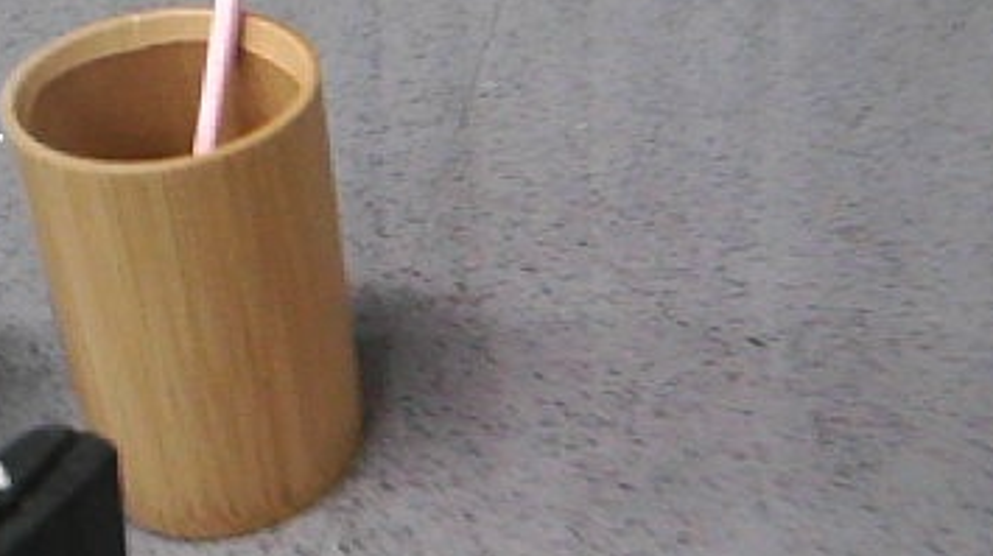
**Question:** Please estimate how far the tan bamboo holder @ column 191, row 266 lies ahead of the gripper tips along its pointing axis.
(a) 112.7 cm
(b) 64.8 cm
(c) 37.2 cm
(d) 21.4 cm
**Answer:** d

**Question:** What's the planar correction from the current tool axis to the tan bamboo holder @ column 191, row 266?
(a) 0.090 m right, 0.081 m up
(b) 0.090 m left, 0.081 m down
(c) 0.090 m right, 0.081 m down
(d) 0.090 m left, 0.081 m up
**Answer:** b

